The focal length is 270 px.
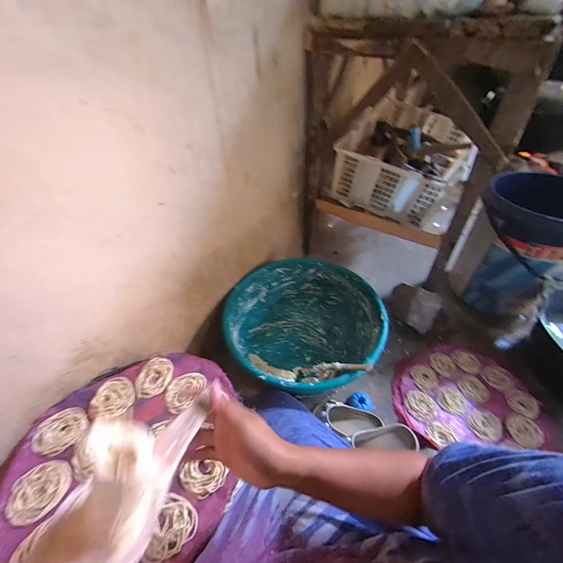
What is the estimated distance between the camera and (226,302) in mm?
778

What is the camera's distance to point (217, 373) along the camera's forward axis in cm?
51.9

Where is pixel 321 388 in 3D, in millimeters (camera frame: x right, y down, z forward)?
(87, 230, 587)

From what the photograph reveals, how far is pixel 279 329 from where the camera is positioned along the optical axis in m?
0.904

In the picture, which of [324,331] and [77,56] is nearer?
[77,56]

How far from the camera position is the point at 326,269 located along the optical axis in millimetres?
884

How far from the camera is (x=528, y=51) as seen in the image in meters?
0.483

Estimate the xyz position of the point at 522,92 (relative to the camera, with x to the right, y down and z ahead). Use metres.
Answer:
(0.457, -0.358, 0.518)

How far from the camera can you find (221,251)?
70.8cm

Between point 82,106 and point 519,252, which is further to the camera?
point 519,252

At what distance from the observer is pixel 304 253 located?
44.36 inches

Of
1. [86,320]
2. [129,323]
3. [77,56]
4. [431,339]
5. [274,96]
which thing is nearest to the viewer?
[77,56]

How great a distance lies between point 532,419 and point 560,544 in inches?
27.44

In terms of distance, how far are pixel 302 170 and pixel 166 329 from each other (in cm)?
64.5

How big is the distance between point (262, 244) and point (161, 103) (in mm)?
485

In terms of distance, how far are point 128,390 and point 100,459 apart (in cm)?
40.3

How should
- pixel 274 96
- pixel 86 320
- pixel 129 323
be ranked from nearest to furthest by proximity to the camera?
pixel 86 320 → pixel 129 323 → pixel 274 96

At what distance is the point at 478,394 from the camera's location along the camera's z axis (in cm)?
71.6

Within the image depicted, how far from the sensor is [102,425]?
164mm

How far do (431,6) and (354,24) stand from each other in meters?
0.162

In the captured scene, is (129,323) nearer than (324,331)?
Yes

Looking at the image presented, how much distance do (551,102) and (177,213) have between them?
164.6 centimetres

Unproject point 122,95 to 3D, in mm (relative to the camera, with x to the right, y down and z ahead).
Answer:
(-233, -274, 403)
